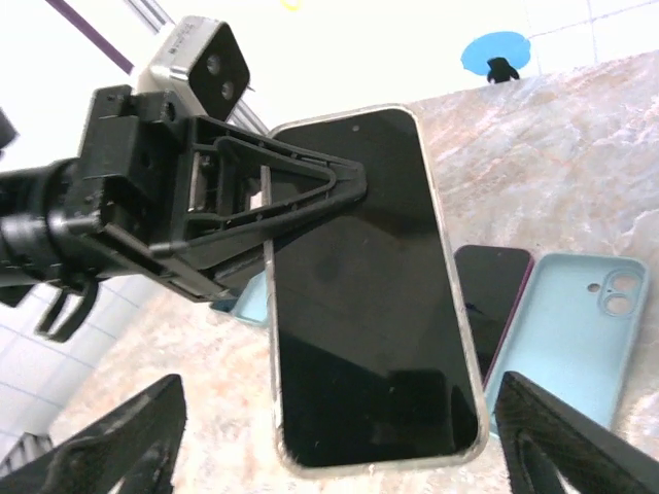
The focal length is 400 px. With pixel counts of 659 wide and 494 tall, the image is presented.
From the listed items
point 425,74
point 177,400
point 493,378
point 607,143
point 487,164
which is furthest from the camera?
point 425,74

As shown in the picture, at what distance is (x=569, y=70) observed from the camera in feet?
1.47

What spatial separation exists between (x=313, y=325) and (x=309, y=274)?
2.1cm

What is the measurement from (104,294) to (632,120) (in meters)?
0.84

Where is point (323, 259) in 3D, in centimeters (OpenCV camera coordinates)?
(-0.4, 0.5, 16.3)

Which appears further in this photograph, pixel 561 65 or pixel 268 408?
pixel 561 65

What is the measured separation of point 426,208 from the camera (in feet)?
0.54

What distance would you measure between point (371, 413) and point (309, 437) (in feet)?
0.08

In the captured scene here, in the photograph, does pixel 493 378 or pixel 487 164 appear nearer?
pixel 493 378

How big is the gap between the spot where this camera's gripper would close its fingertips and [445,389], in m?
0.06

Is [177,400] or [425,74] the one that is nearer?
[177,400]

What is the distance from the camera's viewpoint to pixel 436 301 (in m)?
0.15

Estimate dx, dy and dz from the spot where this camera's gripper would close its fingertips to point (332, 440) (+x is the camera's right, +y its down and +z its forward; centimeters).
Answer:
(-0.3, 3.3, 4.5)

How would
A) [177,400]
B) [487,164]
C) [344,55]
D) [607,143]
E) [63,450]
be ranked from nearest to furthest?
[63,450] → [177,400] → [607,143] → [487,164] → [344,55]

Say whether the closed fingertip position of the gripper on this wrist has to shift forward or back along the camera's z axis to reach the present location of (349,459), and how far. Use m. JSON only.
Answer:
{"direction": "forward", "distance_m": 0.043}

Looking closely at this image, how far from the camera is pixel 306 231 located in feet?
0.56

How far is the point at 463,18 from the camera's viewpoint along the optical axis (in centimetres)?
48.7

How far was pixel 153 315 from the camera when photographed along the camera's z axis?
69.0 centimetres

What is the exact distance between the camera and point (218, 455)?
1.332 ft

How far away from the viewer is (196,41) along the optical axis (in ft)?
0.61

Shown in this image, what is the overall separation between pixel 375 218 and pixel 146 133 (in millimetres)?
95

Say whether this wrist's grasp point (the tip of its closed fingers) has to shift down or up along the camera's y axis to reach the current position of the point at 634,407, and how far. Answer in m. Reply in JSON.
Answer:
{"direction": "down", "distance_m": 0.060}

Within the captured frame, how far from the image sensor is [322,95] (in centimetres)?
73.8

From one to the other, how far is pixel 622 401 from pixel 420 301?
7.17 inches

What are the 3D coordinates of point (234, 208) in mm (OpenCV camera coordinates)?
(-44, -17, 178)

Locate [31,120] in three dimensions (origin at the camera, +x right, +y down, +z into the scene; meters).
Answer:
(-0.504, -0.212, 0.665)

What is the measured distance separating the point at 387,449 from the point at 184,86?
0.18 meters
